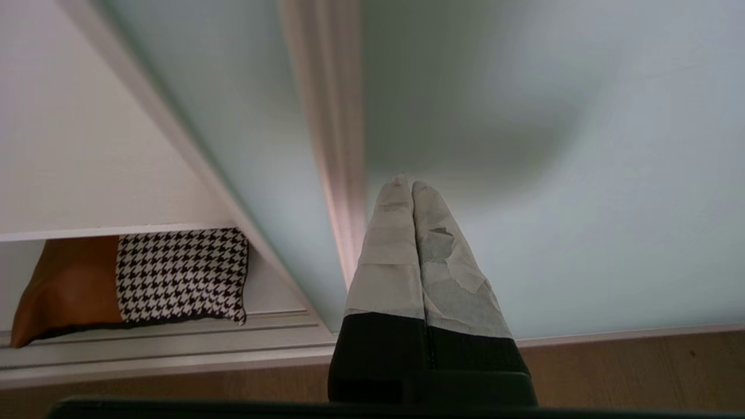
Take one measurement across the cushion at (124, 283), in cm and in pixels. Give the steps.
True size ~ 39.9 cm
Opposite edges: (21, 294), (247, 271)
Size in pixels = sqrt((247 - 21)**2 + (294 - 271)**2) = 227 px
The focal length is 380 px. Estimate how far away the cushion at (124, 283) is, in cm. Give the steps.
Distance from the camera = focal length * true size / size in pixels = 380 * 39.9 / 227 = 66.8 cm
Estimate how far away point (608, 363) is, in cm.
86.3
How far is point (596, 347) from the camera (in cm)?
87.7
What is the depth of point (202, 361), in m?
0.749
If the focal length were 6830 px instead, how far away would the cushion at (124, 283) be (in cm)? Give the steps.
Distance from the camera = focal length * true size / size in pixels = 6830 * 39.9 / 227 = 1200.5 cm
